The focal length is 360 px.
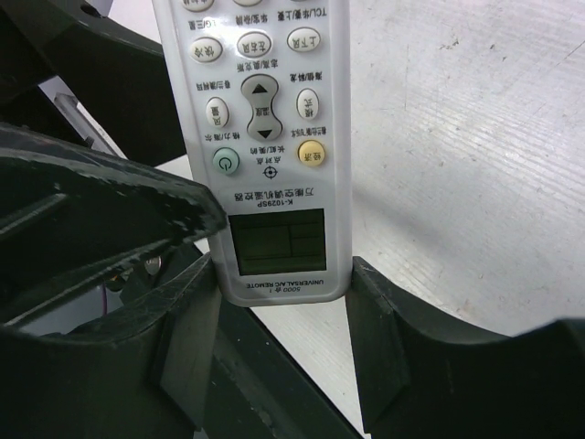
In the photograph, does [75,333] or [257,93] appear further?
[257,93]

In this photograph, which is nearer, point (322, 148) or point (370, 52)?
point (322, 148)

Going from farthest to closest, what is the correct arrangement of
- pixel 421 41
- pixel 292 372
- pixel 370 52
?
pixel 292 372, pixel 370 52, pixel 421 41

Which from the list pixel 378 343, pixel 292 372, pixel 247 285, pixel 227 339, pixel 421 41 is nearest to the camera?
pixel 378 343

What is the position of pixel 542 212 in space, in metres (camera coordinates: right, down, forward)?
(0.148, -0.003, 0.210)

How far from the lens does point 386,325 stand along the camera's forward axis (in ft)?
0.28

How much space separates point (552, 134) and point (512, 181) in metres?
0.03

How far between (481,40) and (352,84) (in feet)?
0.30

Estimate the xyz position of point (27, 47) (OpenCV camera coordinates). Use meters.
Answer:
(-0.101, -0.066, 0.137)

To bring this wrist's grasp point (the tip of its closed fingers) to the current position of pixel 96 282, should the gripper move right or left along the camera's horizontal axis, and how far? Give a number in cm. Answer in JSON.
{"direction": "left", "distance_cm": 5.0}

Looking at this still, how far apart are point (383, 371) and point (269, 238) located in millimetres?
52

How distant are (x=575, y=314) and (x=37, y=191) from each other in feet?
0.83

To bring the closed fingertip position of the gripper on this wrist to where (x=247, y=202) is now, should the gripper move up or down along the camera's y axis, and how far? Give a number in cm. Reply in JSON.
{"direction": "up", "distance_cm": 2.4}

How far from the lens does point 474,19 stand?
0.23 meters

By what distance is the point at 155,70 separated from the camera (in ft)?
0.44

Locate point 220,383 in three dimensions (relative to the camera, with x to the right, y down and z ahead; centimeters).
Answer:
(-6.8, 16.1, 35.0)

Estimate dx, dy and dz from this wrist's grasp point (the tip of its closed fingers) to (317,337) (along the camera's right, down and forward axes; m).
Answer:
(0.025, 0.078, 0.142)

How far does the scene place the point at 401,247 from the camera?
25.6 cm

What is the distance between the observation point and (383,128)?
10.56 inches

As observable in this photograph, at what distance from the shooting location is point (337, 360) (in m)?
0.28

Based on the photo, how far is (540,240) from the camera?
0.687 feet

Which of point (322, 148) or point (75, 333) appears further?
point (322, 148)

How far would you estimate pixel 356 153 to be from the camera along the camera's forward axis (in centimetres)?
27.9

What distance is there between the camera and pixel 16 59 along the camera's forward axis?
0.13 m

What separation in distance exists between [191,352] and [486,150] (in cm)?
21.5

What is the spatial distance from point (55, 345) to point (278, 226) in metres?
0.08

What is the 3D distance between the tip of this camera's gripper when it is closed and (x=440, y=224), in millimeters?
140
